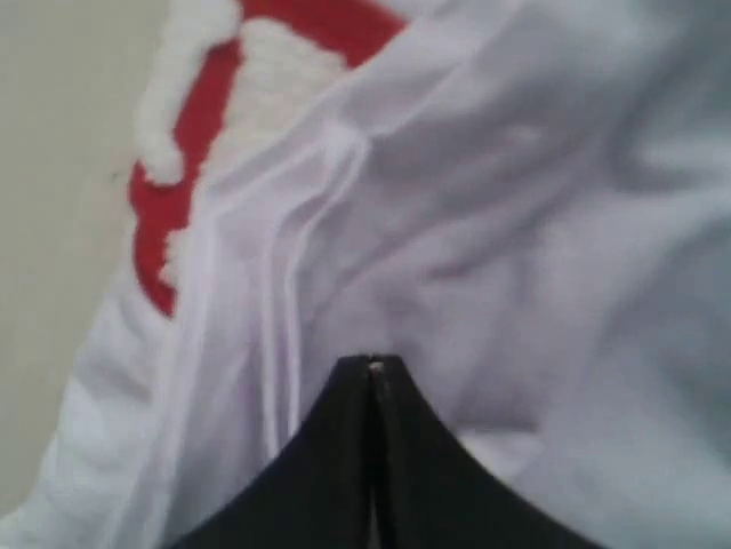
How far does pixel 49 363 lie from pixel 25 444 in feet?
0.126

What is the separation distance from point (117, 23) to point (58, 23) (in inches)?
1.09

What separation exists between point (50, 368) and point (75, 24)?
12.3 centimetres

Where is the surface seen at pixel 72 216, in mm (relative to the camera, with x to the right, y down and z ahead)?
(-103, -11, 200)

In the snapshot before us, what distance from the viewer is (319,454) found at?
0.080 metres

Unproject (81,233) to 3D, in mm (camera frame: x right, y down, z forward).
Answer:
(-99, -5, 199)

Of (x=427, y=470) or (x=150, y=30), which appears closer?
(x=427, y=470)

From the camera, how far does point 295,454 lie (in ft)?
0.262

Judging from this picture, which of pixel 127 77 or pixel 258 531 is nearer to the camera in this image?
pixel 258 531

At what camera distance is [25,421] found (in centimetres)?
22.1

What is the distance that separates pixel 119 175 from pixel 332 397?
0.129 m

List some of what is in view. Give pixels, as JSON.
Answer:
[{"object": "red logo", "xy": [189, 150]}]

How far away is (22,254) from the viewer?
0.213 metres

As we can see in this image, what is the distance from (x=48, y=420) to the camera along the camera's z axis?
0.707ft

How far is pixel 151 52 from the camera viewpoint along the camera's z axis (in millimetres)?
177

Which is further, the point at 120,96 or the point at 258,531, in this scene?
the point at 120,96

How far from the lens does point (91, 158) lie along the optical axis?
0.193 meters

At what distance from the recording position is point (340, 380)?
0.340 feet
